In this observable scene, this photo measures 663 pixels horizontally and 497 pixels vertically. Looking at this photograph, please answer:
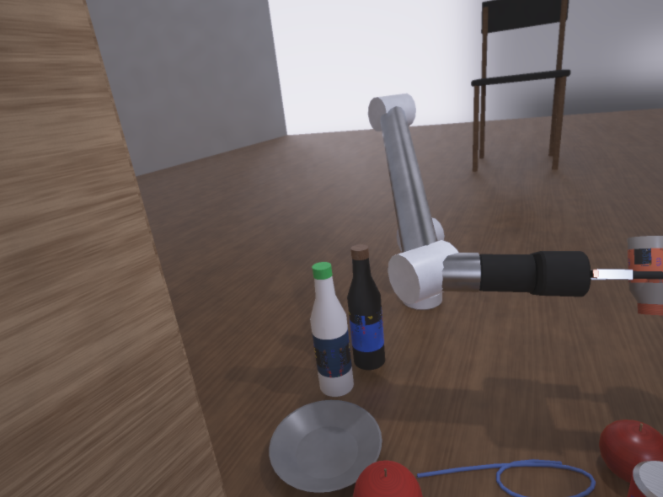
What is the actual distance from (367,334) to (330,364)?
92 millimetres

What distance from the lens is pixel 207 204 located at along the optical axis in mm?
2145

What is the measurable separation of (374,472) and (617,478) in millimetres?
307

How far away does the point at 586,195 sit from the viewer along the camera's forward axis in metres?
1.58

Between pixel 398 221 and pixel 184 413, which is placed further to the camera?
pixel 398 221

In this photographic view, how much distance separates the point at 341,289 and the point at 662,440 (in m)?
0.70

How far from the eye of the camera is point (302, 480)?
530 millimetres

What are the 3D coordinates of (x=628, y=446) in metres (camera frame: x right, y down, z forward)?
(0.347, 0.231, 0.472)

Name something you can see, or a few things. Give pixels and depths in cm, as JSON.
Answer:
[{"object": "bottle", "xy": [330, 335], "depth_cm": 64.4}, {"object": "plate", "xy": [324, 446], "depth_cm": 58.9}]

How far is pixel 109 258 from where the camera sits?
28.6cm

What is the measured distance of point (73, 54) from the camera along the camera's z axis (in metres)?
0.25

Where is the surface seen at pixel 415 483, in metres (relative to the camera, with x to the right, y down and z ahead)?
(0.096, 0.267, 0.458)

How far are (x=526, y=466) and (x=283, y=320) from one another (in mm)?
565

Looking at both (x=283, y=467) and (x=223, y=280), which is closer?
(x=283, y=467)

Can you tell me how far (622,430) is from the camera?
487 millimetres

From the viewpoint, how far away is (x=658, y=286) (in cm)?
48.2

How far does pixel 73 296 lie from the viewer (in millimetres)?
268

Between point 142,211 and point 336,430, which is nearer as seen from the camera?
point 142,211
